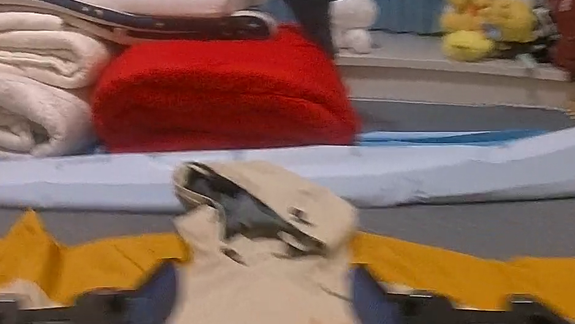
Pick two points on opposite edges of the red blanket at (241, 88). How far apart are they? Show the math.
Actual size ≈ 54.4 cm
Endpoints: (94, 95), (343, 84)
Size in the image = √((343 - 94)² + (95 - 84)²) = 249 px
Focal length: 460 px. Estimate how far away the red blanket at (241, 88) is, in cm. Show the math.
Distance from the camera = focal length × actual size / size in the image = 460 × 54.4 / 249 = 100.5 cm
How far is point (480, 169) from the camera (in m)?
0.865
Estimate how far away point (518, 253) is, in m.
0.631
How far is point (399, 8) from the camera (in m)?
1.904
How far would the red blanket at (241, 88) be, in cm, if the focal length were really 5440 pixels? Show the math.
Distance from the camera = focal length × actual size / size in the image = 5440 × 54.4 / 249 = 1188.5 cm
